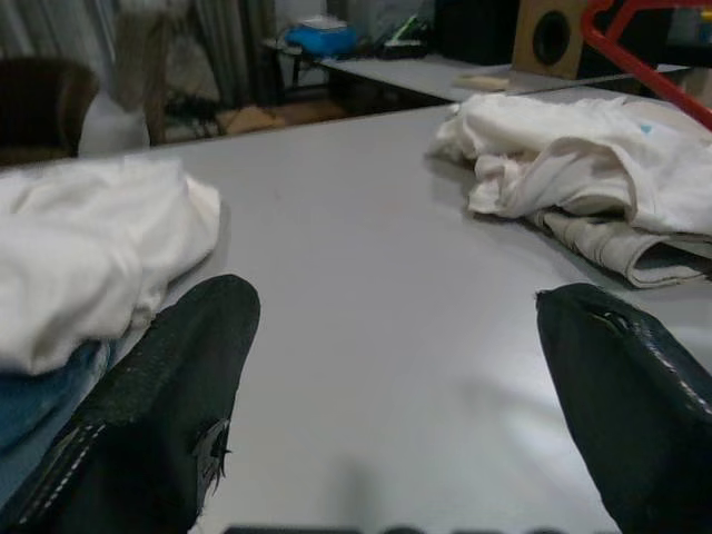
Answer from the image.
From the lens, the spot at pixel x=539, y=105 is about 0.475m away.
From the lens, the spot at pixel x=32, y=336 is about 0.241m away.
Of the spot at pixel x=443, y=387 and the spot at pixel x=648, y=505, the shallower in depth is the spot at pixel x=648, y=505.
